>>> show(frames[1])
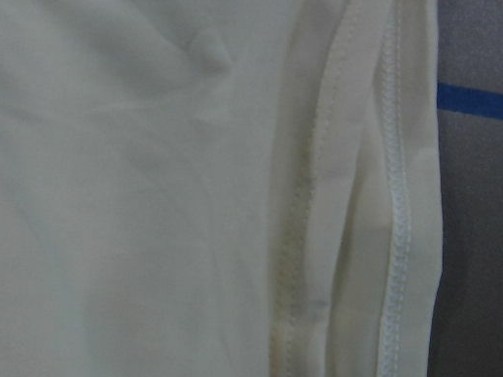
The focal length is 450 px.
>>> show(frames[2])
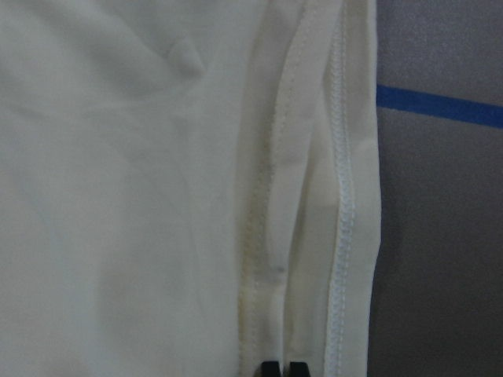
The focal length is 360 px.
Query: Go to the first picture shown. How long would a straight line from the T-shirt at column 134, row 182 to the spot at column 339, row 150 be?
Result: Approximately 7.8 cm.
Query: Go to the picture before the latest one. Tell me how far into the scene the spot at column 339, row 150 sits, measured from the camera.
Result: Approximately 16.1 cm.
